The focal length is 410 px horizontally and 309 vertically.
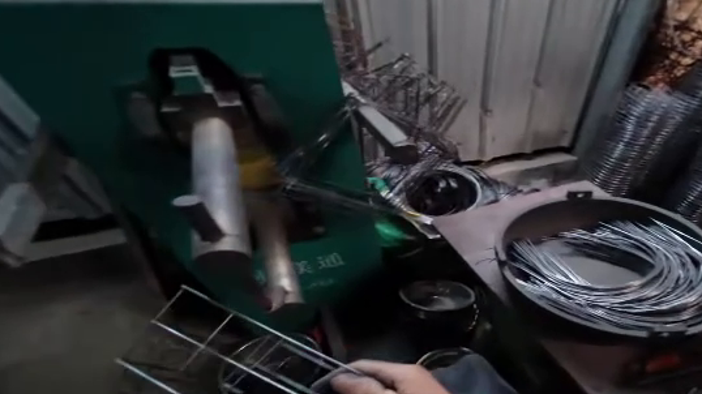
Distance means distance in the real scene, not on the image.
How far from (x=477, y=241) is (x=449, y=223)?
0.099 meters

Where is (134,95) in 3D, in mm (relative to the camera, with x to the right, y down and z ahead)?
(-236, -151, 626)

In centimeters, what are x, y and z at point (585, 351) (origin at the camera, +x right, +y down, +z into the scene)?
(34.1, 31.0, 52.6)

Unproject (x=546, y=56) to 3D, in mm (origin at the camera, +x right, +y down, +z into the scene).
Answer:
(644, -637, 1356)

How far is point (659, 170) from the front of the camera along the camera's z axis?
4.631 ft

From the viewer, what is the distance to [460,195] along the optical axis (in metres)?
1.195

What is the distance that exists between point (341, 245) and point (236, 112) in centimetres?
45.7

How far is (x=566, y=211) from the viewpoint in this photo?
27.74 inches

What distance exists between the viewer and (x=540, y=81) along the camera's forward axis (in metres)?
1.402

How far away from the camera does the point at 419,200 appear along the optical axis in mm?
1433

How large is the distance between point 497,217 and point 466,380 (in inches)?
16.82

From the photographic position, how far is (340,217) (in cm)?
82.8

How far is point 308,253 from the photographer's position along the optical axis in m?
0.936

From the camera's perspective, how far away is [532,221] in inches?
27.88

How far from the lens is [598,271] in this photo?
645 mm
